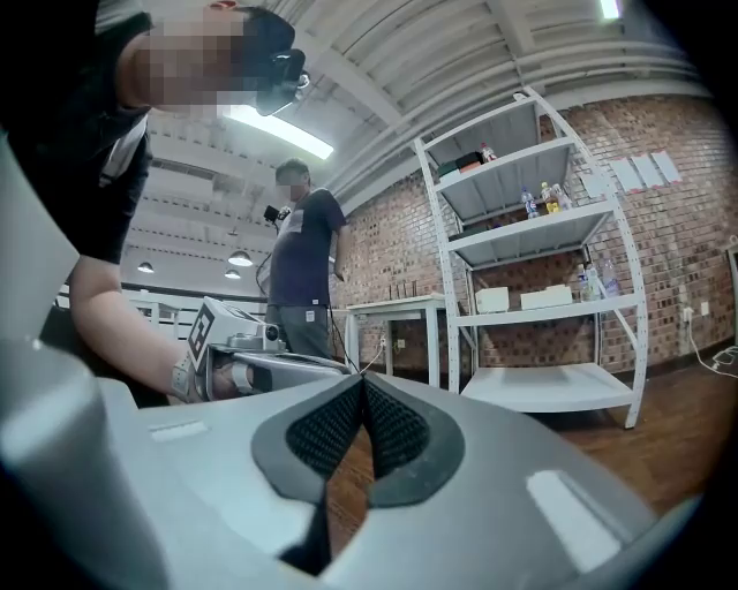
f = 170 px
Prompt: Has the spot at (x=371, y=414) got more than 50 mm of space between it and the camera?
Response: Yes.

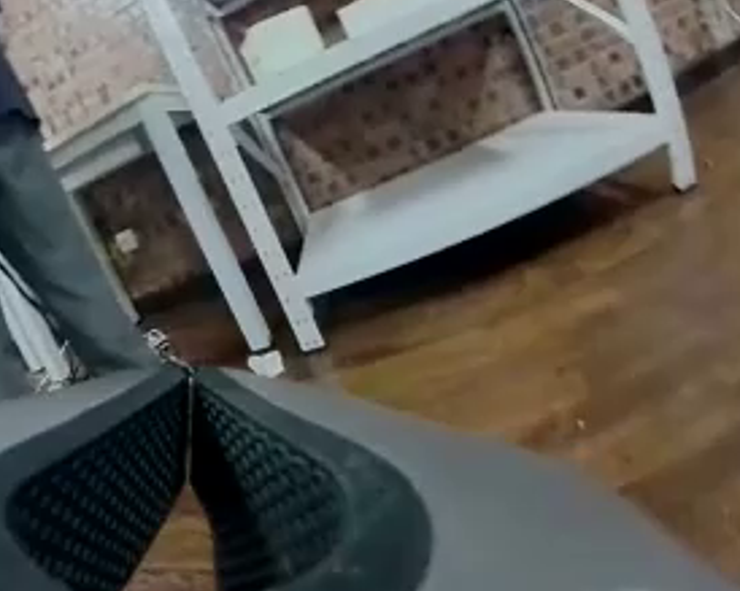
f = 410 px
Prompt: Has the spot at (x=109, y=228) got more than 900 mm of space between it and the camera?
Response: Yes.

